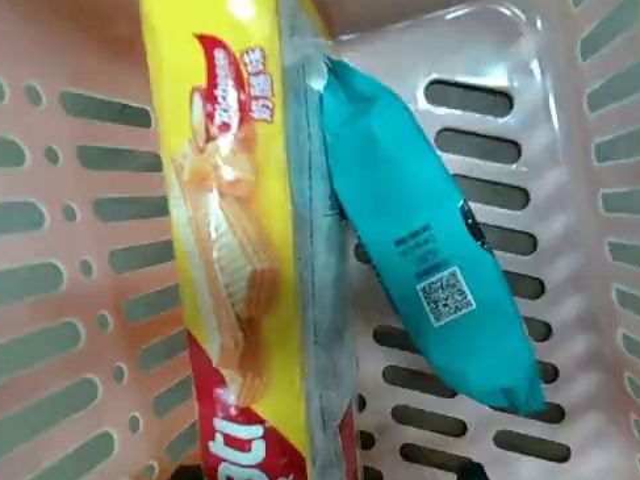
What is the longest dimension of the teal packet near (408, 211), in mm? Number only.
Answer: 122
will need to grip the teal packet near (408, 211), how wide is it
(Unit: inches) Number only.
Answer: 1.4
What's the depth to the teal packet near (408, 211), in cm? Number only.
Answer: 15.8
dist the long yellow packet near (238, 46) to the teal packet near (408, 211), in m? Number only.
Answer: 0.069
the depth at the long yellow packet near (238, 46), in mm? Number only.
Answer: 110
